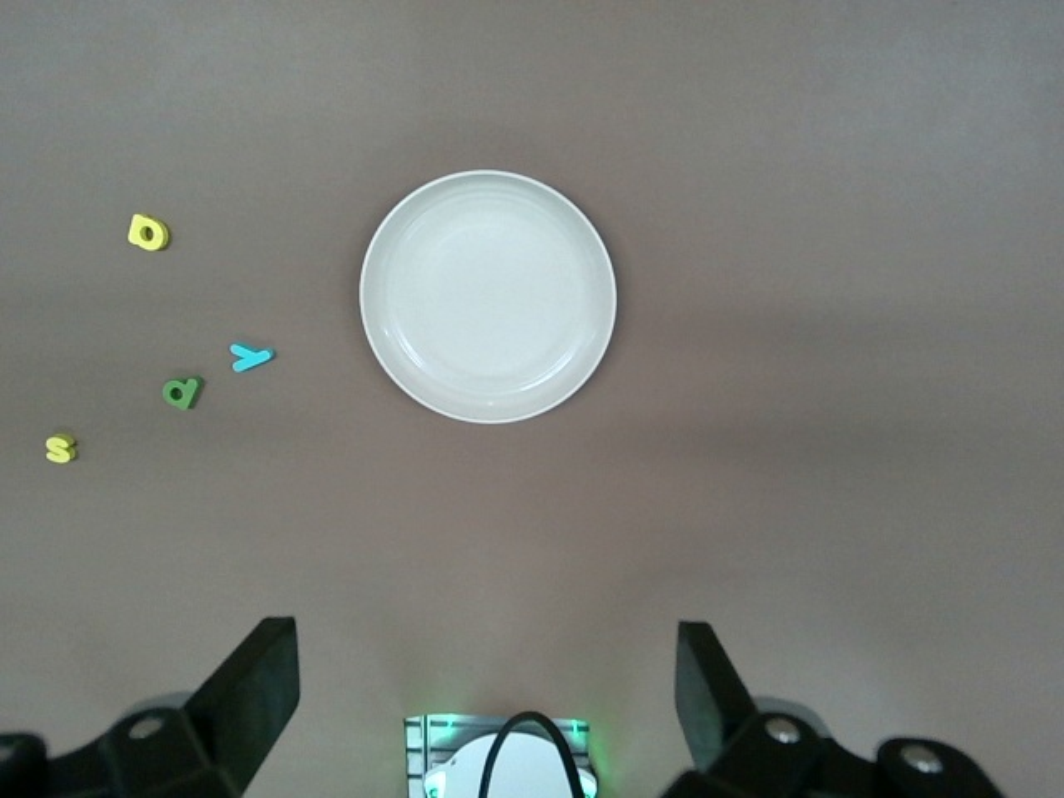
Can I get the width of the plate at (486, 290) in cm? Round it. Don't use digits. twenty centimetres
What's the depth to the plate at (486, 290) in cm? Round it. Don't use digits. fifty-one centimetres
